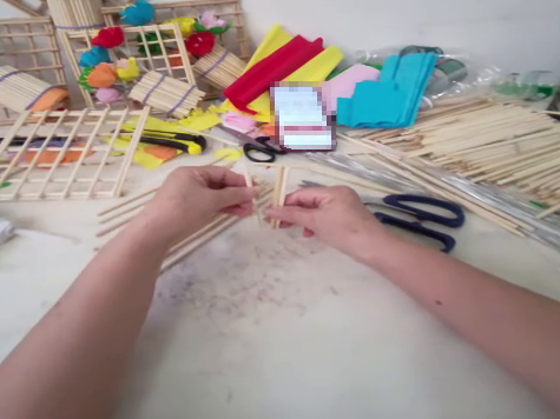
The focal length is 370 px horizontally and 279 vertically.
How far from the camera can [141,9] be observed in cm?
44.1

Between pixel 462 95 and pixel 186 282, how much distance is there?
0.529m

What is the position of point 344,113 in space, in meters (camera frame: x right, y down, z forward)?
(0.100, -0.192, 0.550)

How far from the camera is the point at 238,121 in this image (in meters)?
0.524

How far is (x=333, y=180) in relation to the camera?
465mm

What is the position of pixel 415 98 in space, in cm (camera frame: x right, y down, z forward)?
(20.3, -21.5, 53.2)

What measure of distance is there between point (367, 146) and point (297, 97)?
5.58 inches

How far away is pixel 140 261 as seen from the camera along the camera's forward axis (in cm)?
28.2

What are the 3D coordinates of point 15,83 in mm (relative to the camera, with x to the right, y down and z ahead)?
(-401, -242, 482)

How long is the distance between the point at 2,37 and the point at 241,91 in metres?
0.419

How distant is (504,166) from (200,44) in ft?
1.529

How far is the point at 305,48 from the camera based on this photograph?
0.563 metres

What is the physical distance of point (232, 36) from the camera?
56.2 centimetres

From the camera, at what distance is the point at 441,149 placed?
468 millimetres

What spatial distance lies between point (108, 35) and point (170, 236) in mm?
386

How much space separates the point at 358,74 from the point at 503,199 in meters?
0.336

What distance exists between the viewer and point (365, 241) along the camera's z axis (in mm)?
326

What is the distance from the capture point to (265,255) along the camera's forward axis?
0.384 m
